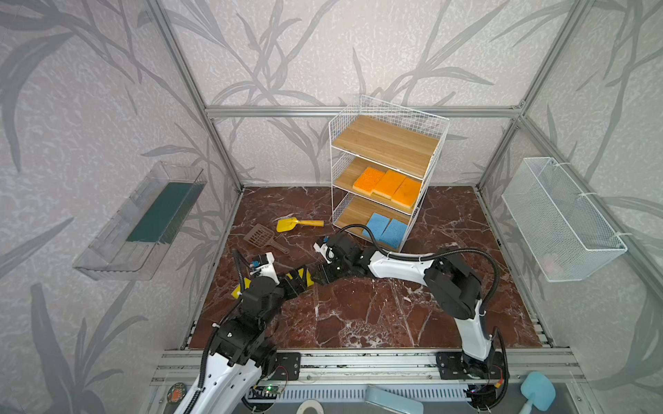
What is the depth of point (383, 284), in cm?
92.1
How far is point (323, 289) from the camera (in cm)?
91.0
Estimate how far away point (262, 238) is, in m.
1.050
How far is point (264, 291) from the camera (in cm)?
55.5
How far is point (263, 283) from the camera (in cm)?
57.4
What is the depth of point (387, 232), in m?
1.032
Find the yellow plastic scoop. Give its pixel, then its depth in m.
(286, 224), 1.077 m
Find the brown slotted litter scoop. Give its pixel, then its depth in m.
(259, 235), 1.054 m
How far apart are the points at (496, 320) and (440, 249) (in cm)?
49.9
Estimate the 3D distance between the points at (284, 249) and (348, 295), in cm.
30.7
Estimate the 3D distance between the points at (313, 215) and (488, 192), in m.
0.858
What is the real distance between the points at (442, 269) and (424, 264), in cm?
5.0
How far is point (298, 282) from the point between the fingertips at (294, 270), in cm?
9.8
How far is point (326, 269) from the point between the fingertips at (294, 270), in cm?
9.9
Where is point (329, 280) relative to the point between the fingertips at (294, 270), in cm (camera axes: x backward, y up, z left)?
-1.8, -3.6, -10.6
